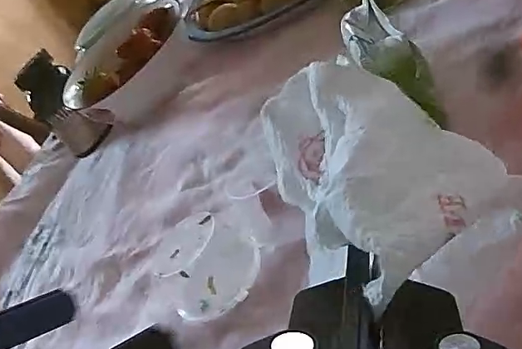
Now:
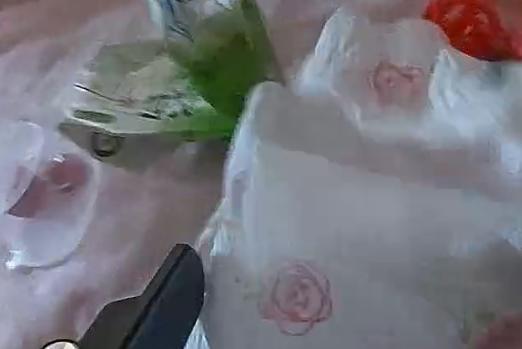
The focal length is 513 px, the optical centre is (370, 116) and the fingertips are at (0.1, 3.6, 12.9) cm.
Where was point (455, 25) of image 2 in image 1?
out of view
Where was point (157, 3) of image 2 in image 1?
[354, 44]
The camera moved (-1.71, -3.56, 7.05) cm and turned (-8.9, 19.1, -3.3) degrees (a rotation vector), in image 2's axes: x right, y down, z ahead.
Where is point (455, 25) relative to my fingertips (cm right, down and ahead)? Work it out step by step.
Same point in image 1: out of view, so can't triangulate
Depth by eye ≈ 13.5 cm
Right of the camera = (x - centre x) · depth / focal length = (455 - 370) · 13.5 / 513 = 2.2 cm
Down from the camera = (y - centre y) · depth / focal length = (25 - 116) · 13.5 / 513 = -2.4 cm
Offset = (right, down, depth) - fingertips = (2.2, -2.4, 13.5) - (0.1, 3.6, 12.9) = (2.1, -6.0, 0.6) cm
If I closed now, would that point be between the fingertips? no
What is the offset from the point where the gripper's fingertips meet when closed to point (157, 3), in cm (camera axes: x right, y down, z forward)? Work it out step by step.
Same point in image 1: (354, 44)
Lens distortion: too large to triangulate
Depth by eye ≈ 13.9 cm
Right of the camera ≈ -6.3 cm
Down from the camera ≈ -3.3 cm
Offset = (right, down, depth) - fingertips = (-6.3, -3.3, 13.9) - (0.1, 3.6, 12.9) = (-6.4, -6.9, 1.0) cm
If I closed now, would that point be between the fingertips? no
